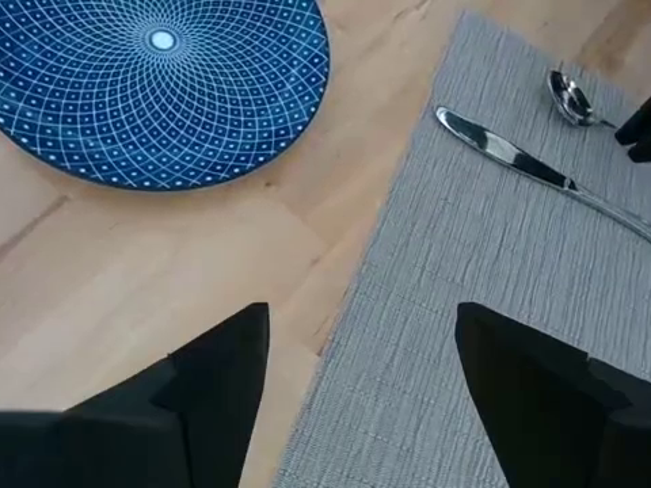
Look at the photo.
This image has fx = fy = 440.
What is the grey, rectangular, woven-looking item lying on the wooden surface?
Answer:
It is a placemat.
Work out whether the silver knife @ (554,176) or the spot at (92,216) is the more distant one.
Answer:
silver knife @ (554,176)
Depth to the spot at (219,311), please. (Unit: metres) Digits only.
Answer:
0.255
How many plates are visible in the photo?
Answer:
There is one plate visible.
So which is further, the spot at (297,288) or the spot at (551,209)?
Answer:
spot at (551,209)
Please tell me the depth of the spot at (331,56) as seen from the camera. (Unit: metres) Digits only.
Answer:
0.333
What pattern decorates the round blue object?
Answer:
White curved lines forming a spiral grid with dots
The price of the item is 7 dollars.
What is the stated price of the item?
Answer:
The stated price of the item is 7 dollars.
